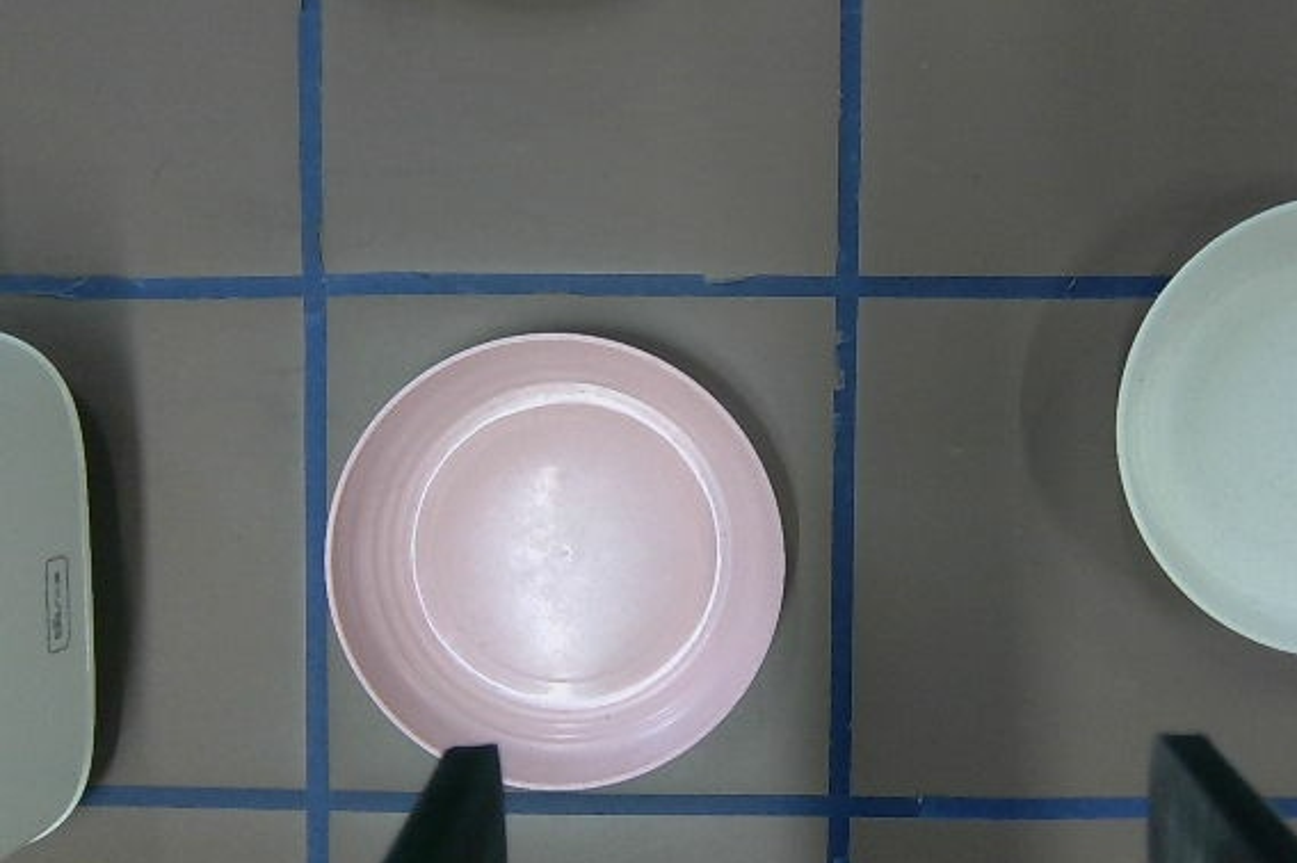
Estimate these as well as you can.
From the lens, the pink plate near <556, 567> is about 49 centimetres away.
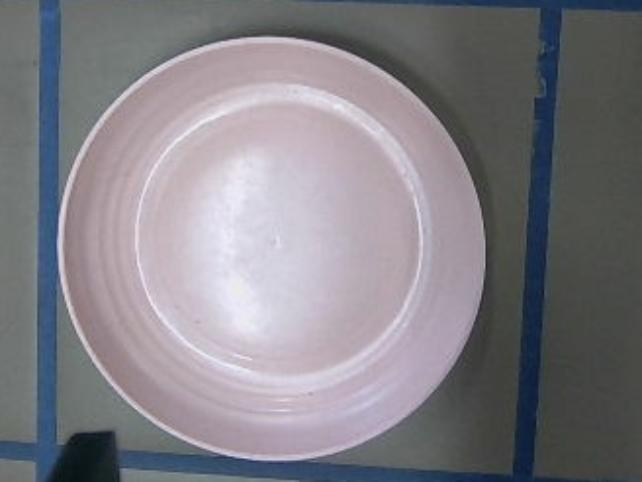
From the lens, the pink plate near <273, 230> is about 45 centimetres away.
